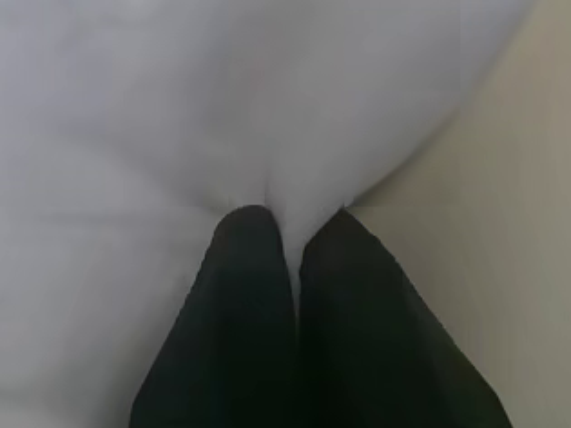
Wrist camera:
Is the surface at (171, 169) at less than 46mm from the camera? No
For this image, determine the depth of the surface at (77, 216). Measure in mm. 100mm
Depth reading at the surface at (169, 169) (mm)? 98mm
